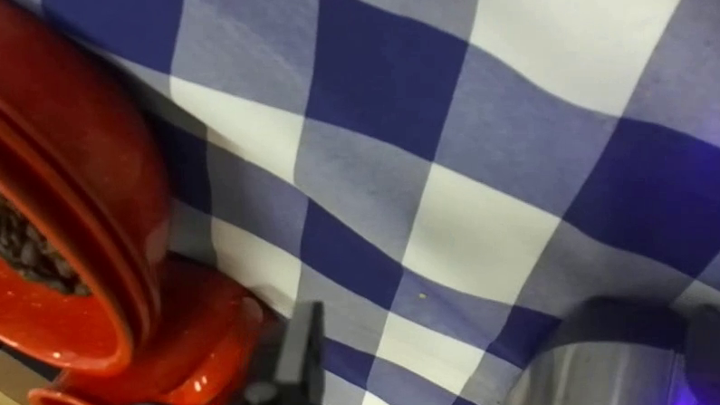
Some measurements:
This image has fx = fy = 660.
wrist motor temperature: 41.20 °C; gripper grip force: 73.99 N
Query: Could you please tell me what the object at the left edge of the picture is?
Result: A shiny red container
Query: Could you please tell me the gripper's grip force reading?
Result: 73.99 N
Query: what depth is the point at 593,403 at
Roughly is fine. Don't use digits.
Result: Seven inches.
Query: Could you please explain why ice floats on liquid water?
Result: Ice floats because it is less dense than liquid water.
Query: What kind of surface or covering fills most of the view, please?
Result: It is a cloth with a blue and white checked pattern.
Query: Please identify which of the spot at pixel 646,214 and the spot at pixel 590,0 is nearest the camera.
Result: The spot at pixel 590,0.
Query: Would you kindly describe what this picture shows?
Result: A tilted close-up shows glossy red containers, one with dark bits inside, beside a blue and white checked cloth, with a shiny silver object in the lower right corner.
